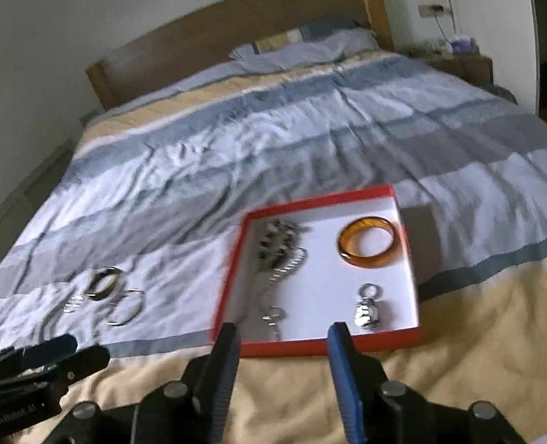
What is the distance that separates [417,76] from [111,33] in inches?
70.86

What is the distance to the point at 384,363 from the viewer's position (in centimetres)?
24.8

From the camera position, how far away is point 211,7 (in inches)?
57.20

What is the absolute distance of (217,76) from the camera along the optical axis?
1.414 m

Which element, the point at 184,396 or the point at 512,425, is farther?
the point at 512,425

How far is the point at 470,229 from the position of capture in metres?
0.321

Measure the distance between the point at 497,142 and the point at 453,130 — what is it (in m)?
0.096

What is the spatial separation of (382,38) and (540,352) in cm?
181.2

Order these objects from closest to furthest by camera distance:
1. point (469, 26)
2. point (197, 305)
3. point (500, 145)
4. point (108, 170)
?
point (197, 305) → point (500, 145) → point (108, 170) → point (469, 26)

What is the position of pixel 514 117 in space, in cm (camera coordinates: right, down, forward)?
(50.3, -23.7, 48.2)

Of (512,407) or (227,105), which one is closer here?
(512,407)

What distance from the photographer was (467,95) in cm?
62.4

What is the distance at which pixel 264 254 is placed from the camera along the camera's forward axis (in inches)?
16.17

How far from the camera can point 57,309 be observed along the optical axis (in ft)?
1.519

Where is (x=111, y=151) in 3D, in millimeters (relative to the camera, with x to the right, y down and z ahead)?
(-734, -330, 1249)

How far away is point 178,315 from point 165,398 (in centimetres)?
32.6

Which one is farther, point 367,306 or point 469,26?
point 469,26

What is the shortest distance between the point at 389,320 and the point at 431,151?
336 mm

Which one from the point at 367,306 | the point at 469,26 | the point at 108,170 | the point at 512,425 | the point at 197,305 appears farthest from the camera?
the point at 469,26

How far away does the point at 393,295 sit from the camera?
30.1cm

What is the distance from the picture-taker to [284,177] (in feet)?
1.821

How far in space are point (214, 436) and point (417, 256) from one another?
315mm

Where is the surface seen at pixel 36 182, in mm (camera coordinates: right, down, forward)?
(-1550, -298, 1593)
